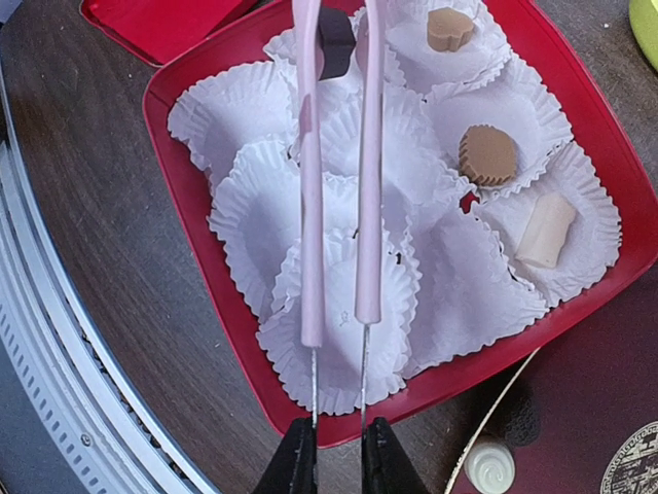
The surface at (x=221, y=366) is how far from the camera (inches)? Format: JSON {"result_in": 7.2}
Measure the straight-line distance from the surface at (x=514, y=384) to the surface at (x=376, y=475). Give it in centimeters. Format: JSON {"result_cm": 12.0}
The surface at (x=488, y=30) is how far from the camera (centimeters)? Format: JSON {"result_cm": 15.6}
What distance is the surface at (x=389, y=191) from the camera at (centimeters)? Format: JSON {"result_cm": 15.6}
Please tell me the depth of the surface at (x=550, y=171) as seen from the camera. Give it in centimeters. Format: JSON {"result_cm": 14.5}
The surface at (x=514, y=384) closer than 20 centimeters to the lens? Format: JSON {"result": true}
